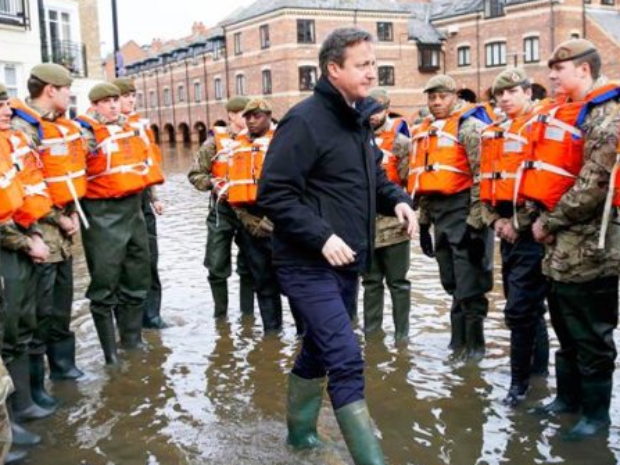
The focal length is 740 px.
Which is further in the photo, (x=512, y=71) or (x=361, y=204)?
(x=512, y=71)

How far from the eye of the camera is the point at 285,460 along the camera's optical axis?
4.59 metres

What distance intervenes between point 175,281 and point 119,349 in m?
3.29

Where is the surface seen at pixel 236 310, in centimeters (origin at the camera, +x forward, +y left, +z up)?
(888, 88, -93)

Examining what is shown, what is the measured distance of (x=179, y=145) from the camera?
6766 cm

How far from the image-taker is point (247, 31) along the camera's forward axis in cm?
5400

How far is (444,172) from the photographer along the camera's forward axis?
6791mm

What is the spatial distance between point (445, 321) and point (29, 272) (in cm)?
443

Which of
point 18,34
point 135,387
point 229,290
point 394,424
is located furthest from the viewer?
point 18,34

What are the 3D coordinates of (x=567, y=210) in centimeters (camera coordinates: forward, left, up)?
(461, -163, 14)

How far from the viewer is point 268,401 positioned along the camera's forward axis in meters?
5.67

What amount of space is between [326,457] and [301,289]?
1.16 meters

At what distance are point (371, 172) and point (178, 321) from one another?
183 inches

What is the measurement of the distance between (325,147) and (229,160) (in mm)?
4150

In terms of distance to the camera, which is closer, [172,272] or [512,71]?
[512,71]

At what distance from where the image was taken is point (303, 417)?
4.66m

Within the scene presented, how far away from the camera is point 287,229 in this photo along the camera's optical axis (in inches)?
159

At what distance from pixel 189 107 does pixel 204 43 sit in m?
6.49

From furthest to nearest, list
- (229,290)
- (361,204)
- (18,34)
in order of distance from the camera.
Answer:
1. (18,34)
2. (229,290)
3. (361,204)

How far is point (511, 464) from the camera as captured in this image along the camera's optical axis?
4.46 m

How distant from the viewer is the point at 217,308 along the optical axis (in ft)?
27.5

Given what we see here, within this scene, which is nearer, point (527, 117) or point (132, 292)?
point (527, 117)

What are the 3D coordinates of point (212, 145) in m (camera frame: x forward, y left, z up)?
(8.85, 1.16, 1.05)
